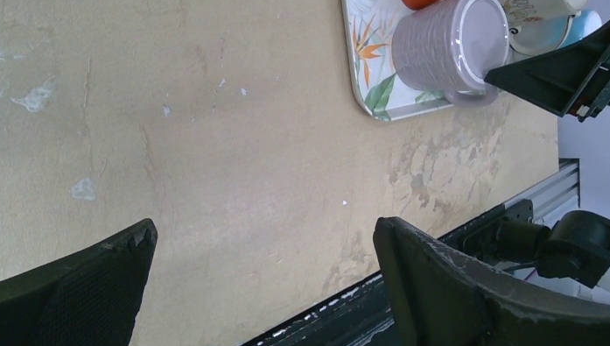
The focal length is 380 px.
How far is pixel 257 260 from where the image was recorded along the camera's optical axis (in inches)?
14.12

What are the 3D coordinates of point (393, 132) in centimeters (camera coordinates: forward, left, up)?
(45.0, -10.5, 4.8)

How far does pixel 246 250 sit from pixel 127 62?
0.19 metres

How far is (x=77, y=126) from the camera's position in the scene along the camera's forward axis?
0.26 meters

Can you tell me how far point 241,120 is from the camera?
0.34 meters

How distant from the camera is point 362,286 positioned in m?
0.44

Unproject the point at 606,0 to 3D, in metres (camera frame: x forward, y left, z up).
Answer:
(0.637, -0.508, 0.291)

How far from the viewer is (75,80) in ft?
0.85

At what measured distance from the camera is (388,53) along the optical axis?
427 millimetres

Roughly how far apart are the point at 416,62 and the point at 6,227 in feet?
1.30

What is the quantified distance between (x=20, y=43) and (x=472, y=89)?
398mm

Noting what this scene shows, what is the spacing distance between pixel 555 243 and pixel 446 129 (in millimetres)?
199

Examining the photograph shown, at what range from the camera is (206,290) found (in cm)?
33.1

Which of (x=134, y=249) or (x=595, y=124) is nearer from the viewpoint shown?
(x=134, y=249)

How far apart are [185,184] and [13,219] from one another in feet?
0.39

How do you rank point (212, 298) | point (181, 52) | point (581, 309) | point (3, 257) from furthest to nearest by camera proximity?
point (212, 298)
point (181, 52)
point (3, 257)
point (581, 309)

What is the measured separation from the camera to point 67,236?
0.27 metres

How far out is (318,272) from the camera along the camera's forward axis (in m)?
0.40

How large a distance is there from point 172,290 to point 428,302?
10.12 inches

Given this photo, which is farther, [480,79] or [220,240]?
[480,79]

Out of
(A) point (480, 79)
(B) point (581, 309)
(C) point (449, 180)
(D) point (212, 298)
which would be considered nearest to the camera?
(B) point (581, 309)

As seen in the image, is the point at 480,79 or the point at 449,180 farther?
the point at 449,180

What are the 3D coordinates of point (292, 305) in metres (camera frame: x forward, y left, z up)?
(0.387, 0.013, -0.135)
